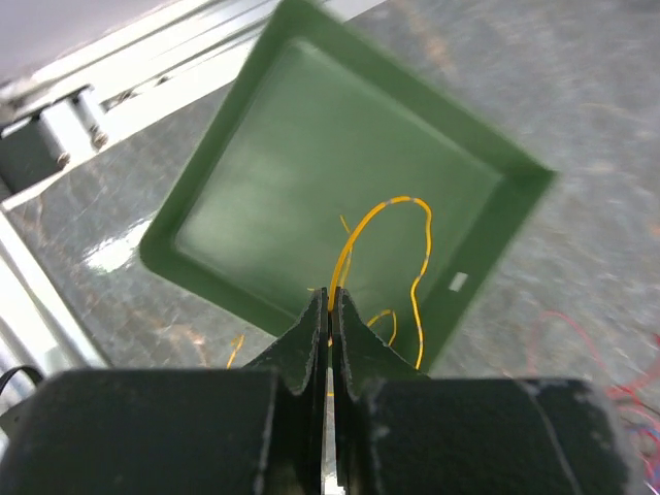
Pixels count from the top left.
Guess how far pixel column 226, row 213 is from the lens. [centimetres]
29.1 centimetres
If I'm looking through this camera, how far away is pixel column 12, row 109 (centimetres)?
27.6 centimetres
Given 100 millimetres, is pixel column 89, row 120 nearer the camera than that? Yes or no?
No
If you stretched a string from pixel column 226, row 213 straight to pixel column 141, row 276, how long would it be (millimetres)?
77 millimetres
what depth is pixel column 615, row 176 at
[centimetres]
32.7 centimetres
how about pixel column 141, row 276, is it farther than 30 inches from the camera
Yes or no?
No
